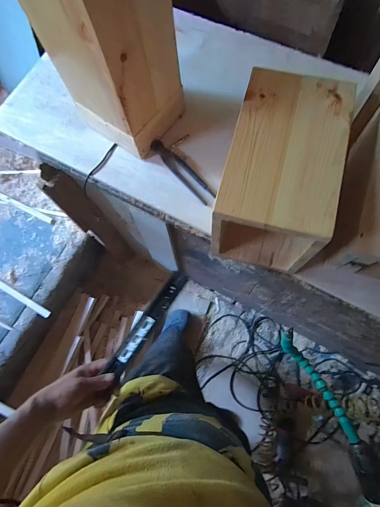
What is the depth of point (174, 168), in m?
0.65
